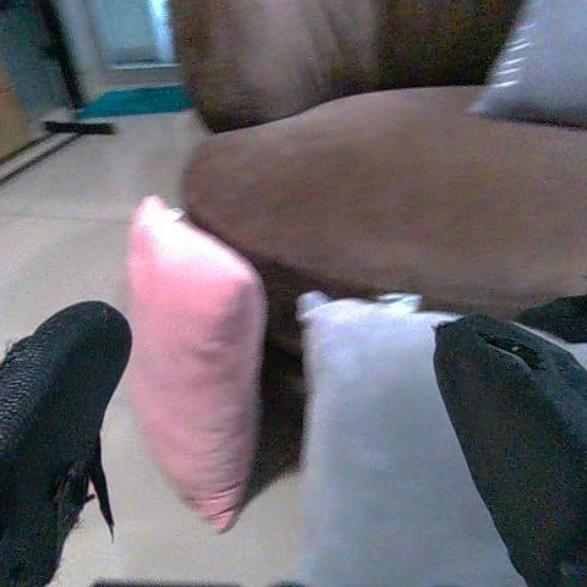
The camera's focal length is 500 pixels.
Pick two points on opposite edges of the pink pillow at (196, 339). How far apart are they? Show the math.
True span ≈ 36.8 cm
Edge pixels: (196, 229), (196, 510)
Span in the image = 510 − 229 = 281 px
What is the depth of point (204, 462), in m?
0.607
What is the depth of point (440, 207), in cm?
46.9
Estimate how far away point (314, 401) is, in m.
0.466
